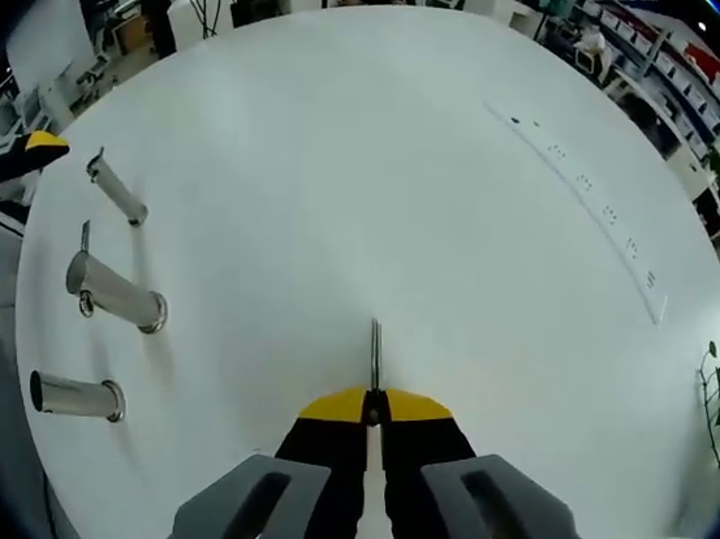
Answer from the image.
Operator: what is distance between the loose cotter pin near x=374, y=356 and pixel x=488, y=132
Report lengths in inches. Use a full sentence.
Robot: Pixel x=488, y=132 lies at a distance from the loose cotter pin near x=374, y=356 of about 8.5 in.
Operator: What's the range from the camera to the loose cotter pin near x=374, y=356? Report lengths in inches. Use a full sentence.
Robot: In camera coordinates, the loose cotter pin near x=374, y=356 has a depth of 5.1 in.
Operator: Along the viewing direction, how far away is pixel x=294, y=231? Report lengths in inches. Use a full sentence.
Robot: Pixel x=294, y=231 lies at roughly 6.1 in from the camera.
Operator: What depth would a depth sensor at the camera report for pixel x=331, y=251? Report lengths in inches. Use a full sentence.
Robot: Pixel x=331, y=251 is at a depth of 5.9 in.
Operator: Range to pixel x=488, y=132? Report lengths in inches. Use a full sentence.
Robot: In this image, the depth of pixel x=488, y=132 is roughly 8.3 in.
